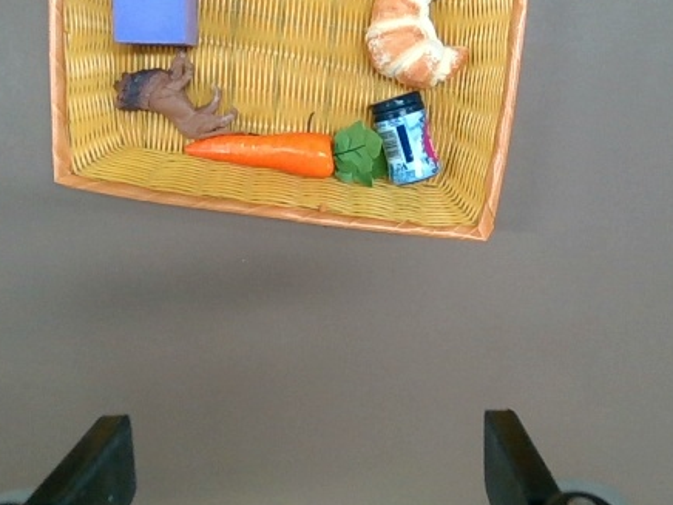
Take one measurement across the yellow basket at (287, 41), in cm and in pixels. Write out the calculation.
Real size: about 39.3 cm
Endpoints: (51, 11), (517, 72)
Apparent size = sqrt((517 - 51)^2 + (72 - 11)^2) = 470 px
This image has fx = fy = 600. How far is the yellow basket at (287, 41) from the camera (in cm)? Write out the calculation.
Distance from the camera = focal length * real size / apparent size = 600 * 39.3 / 470 = 50.2 cm
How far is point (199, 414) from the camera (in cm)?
62.4
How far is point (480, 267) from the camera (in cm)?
60.0
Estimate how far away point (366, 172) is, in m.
0.547
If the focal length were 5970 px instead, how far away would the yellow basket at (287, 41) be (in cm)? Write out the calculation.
Distance from the camera = focal length * real size / apparent size = 5970 * 39.3 / 470 = 499.2 cm
